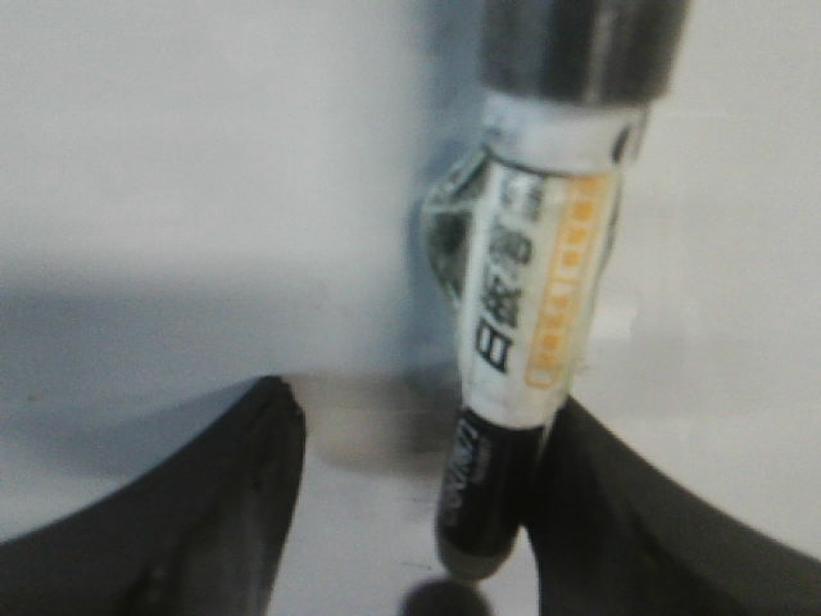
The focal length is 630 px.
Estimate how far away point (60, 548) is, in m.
0.07
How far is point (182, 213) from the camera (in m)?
0.10
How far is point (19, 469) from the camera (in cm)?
13.2
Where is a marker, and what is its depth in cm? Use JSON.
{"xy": [574, 69], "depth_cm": 6.6}
